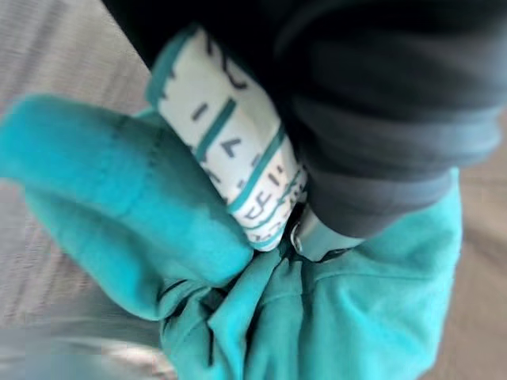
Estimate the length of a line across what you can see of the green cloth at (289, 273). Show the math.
True size: about 15.7 cm
Edge pixels: (39, 219), (447, 308)
Size in pixels = sqrt((447 - 39)^2 + (308 - 219)^2) = 418 px
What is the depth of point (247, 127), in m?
0.06
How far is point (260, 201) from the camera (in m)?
0.07
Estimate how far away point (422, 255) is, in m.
0.09
